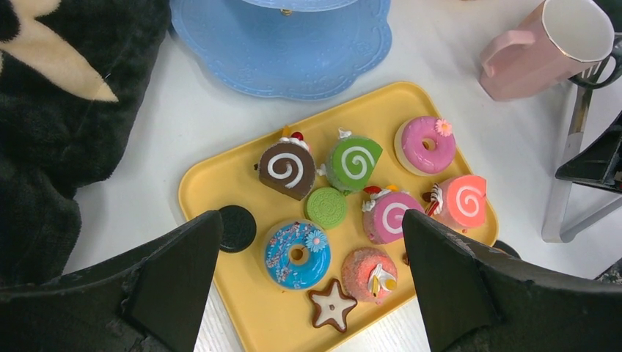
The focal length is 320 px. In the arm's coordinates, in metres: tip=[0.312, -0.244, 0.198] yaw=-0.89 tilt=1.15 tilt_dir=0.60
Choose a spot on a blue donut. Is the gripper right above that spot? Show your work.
Blue donut: at (294, 271)
Where the gripper would land: (287, 239)
Offset right in the image ~ 0.007 m
Offset up in the image ~ -0.028 m
Image right, in the arm's axes = (cos(yaw), sin(yaw)) = (cos(-0.89), sin(-0.89)) = (0.629, -0.777)
Image up, in the arm's axes = (-sin(yaw), cos(yaw)) = (0.777, 0.629)
Move = offset right * image right + offset up * image up = 0.007 * (0.629, -0.777) + (-0.028) * (0.777, 0.629) = (-0.017, -0.023) m
New position = tip + move = (0.312, -0.244) + (-0.017, -0.023) = (0.295, -0.267) m
Length of the move = sqrt((-0.017)**2 + (-0.023)**2) = 0.029 m
Lined up (within 0.02 m)? 0.029 >= 0.02, so no
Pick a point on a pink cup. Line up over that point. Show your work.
Pink cup: at (575, 44)
Where the gripper would land: (287, 239)
Offset right in the image ~ 0.310 m
Offset up in the image ~ 0.207 m
Image right, in the arm's axes = (cos(yaw), sin(yaw)) = (cos(-0.89), sin(-0.89)) = (0.629, -0.777)
Image up, in the arm's axes = (-sin(yaw), cos(yaw)) = (0.777, 0.629)
Move = offset right * image right + offset up * image up = 0.310 * (0.629, -0.777) + 0.207 * (0.777, 0.629) = (0.356, -0.111) m
New position = tip + move = (0.312, -0.244) + (0.356, -0.111) = (0.668, -0.355) m
Length of the move = sqrt(0.356**2 + (-0.111)**2) = 0.373 m
Lined up before moving (within 0.02 m)? 0.373 >= 0.02, so no
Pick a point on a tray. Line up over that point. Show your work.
Tray: at (277, 55)
Where the gripper would land: (287, 239)
Offset right in the image ~ -0.012 m
Offset up in the image ~ 0.213 m
Image right, in the arm's axes = (cos(yaw), sin(yaw)) = (cos(-0.89), sin(-0.89)) = (0.629, -0.777)
Image up, in the arm's axes = (-sin(yaw), cos(yaw)) = (0.777, 0.629)
Move = offset right * image right + offset up * image up = -0.012 * (0.629, -0.777) + 0.213 * (0.777, 0.629) = (0.158, 0.143) m
New position = tip + move = (0.312, -0.244) + (0.158, 0.143) = (0.470, -0.101) m
Length of the move = sqrt(0.158**2 + 0.143**2) = 0.213 m
Lined up before moving (within 0.02 m)? 0.213 >= 0.02, so no
